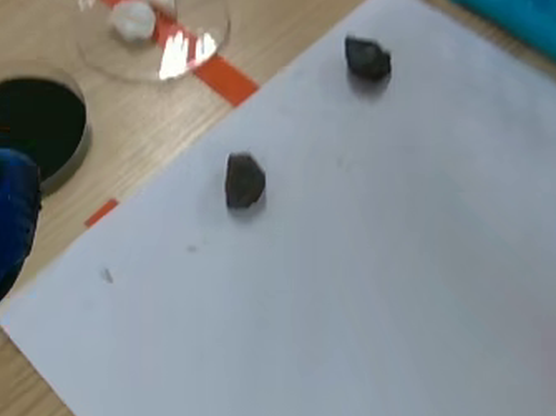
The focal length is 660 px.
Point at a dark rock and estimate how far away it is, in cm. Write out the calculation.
Position in the image: (246, 181)
Endpoints: (245, 153), (245, 208)
Apparent size = 208 - 153 = 55 px
Physical size ≈ 2.7 cm
Distance from the camera = focal length · physical size / apparent size = 660 · 2.7 / 55 = 32.4 cm
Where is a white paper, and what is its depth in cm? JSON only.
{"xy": [324, 377], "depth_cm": 28.4}
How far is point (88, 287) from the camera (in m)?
0.31
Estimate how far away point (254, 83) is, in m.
0.36
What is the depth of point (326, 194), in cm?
32.8
